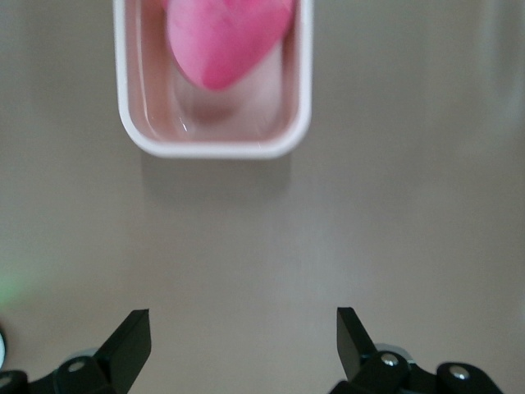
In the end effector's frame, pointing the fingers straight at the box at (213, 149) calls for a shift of 4.9 cm to the left and 9.2 cm up.
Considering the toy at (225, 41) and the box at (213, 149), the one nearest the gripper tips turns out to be the box.
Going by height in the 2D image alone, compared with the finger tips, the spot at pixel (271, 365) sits lower.
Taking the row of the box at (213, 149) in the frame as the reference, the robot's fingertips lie below it.
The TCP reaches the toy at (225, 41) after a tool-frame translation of 3.7 cm to the left, 23.2 cm up and 27.3 cm forward.
